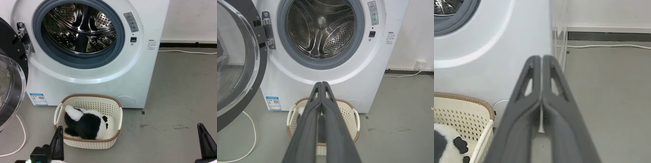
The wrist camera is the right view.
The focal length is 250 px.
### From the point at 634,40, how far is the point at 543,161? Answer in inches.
In the real scene, the point at 634,40 and the point at 543,161 are separated by 26.1 in, point to point.

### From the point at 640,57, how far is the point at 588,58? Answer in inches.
In the real scene, the point at 640,57 and the point at 588,58 are separated by 7.9 in, point to point.

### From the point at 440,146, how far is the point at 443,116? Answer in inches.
In the real scene, the point at 440,146 and the point at 443,116 are separated by 5.3 in, point to point.

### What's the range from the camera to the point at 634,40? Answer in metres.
In this image, the depth of the point at 634,40 is roughly 1.053 m.

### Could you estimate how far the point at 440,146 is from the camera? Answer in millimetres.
The estimated depth of the point at 440,146 from the camera is 564 mm.

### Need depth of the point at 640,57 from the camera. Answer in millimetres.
The point at 640,57 sits 980 mm from the camera.

